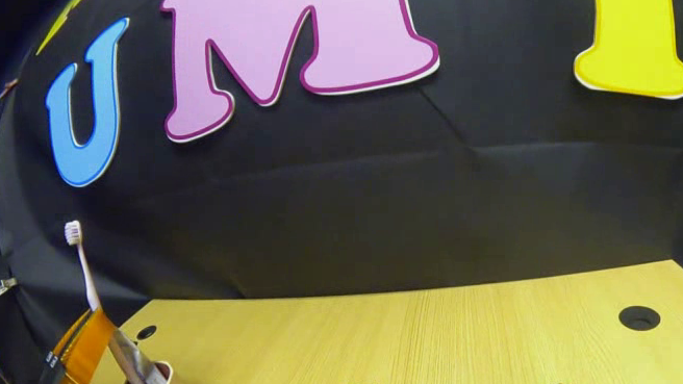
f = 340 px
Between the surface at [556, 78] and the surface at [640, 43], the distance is 0.129 m.
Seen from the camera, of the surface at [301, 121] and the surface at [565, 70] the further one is the surface at [301, 121].
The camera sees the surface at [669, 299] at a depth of 0.245 m.
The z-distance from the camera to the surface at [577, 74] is 0.288 m.
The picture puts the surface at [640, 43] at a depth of 0.239 m.
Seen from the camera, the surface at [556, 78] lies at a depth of 0.299 m.
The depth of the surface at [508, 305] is 0.364 m.
